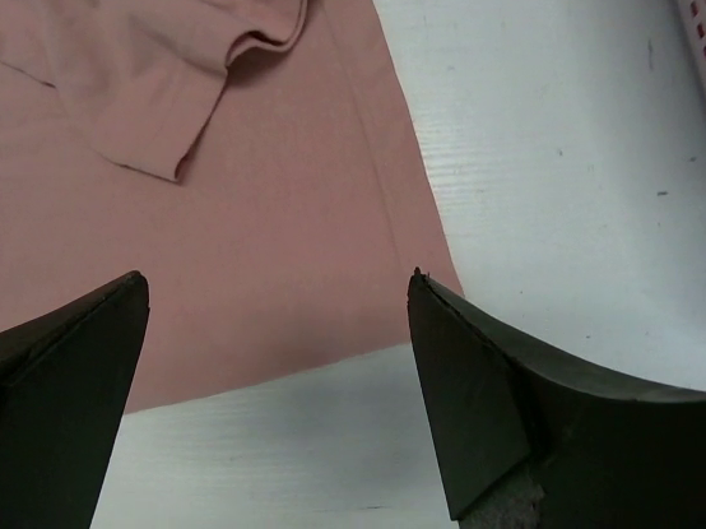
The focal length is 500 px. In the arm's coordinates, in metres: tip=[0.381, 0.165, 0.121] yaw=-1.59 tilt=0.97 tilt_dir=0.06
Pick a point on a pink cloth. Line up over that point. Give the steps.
Pink cloth: pixel (59, 43)
Spot straight below the gripper: (311, 279)
Error right in the picture: about -0.136 m
Error up in the picture: about 0.126 m
Picture right, in the arm's axes = (cos(yaw), sin(yaw)) = (cos(-1.59), sin(-1.59)) = (-0.019, -1.000)
Picture up, in the arm's axes = (-sin(yaw), cos(yaw)) = (1.000, -0.019)
Move = error right * picture right + error up * picture up = -0.136 * (-0.019, -1.000) + 0.126 * (1.000, -0.019) = (0.129, 0.134) m
New position = tip + move = (0.381, 0.165) + (0.129, 0.134) = (0.510, 0.299) m
Distance to move = sqrt(0.129^2 + 0.134^2) = 0.186 m
Lined up to begin with (within 0.02 m)? 0.186 >= 0.02, so no
